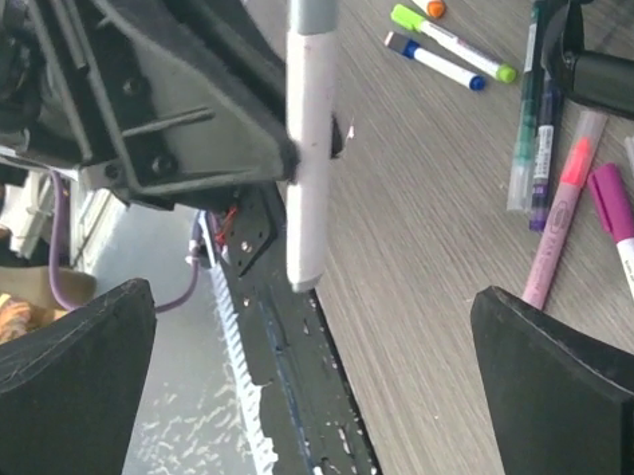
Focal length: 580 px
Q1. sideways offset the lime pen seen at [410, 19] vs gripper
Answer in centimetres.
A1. 7.1 centimetres to the right or so.

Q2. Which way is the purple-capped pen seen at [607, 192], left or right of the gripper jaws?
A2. Right for the purple-capped pen seen at [607, 192].

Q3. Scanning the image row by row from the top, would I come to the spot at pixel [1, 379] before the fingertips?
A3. No.

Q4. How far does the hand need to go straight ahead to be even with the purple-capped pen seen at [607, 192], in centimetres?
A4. 11.0 centimetres in the pointing direction.

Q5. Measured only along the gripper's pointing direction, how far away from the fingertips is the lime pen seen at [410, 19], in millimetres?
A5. The lime pen seen at [410, 19]: 319 millimetres.

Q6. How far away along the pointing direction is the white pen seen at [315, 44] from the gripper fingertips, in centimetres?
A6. Roughly 4.8 centimetres.

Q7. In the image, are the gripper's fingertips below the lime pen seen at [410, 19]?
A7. Yes.

